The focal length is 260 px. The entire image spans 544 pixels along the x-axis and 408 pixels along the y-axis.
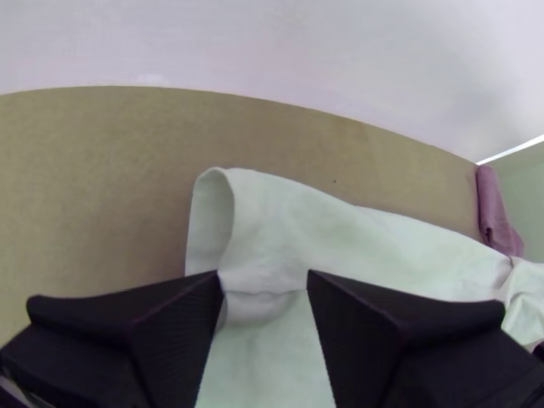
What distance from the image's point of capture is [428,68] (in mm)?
209

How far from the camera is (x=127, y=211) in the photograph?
0.117m

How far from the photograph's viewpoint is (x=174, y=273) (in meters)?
0.121

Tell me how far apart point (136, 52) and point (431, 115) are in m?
0.344

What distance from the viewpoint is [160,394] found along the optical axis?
0.048 m

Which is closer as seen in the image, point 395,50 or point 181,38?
point 181,38

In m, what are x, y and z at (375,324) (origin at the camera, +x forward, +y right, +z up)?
(0.054, 0.025, -0.028)

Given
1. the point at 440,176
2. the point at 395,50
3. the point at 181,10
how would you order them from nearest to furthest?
the point at 181,10 → the point at 395,50 → the point at 440,176

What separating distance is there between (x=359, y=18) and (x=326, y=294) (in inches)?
7.41

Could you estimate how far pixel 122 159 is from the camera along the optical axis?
12.1 cm

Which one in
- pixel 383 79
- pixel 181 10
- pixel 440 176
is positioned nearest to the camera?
pixel 181 10

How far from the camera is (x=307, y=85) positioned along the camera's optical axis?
205 millimetres

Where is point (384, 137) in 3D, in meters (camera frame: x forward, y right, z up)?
(0.236, 0.111, 0.066)

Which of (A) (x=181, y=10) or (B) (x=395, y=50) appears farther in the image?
(B) (x=395, y=50)

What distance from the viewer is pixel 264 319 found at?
0.132 meters

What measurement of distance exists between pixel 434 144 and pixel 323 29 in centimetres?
25.6

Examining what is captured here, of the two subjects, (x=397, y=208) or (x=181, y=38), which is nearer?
(x=181, y=38)

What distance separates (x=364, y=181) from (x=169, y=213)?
0.151m

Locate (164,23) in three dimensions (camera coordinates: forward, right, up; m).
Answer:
(0.126, -0.067, 0.115)

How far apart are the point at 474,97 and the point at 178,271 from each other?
0.409 metres

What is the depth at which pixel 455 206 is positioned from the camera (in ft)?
0.968

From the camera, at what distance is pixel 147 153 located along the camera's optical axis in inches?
5.06
